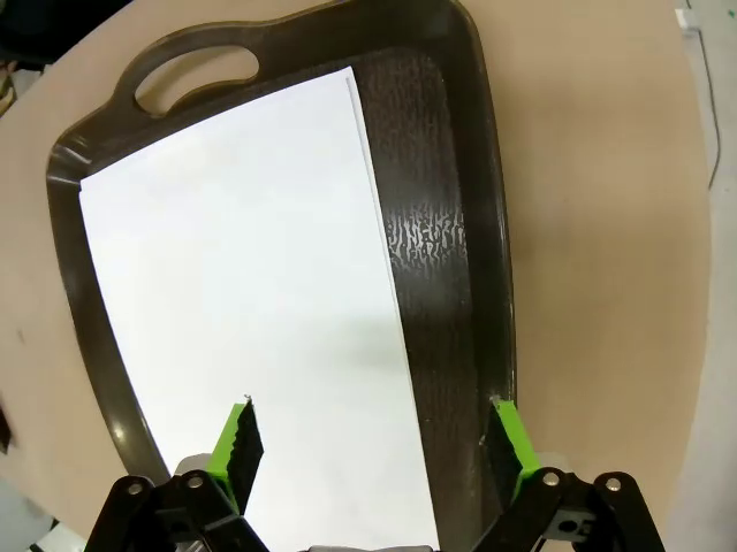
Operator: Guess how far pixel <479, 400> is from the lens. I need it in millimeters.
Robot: 182
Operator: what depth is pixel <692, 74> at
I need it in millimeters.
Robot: 122
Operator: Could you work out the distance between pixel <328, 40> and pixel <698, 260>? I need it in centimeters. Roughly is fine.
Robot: 19
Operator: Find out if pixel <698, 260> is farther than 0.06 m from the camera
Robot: yes
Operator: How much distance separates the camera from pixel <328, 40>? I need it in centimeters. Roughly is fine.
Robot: 15
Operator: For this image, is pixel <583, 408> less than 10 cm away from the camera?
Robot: no
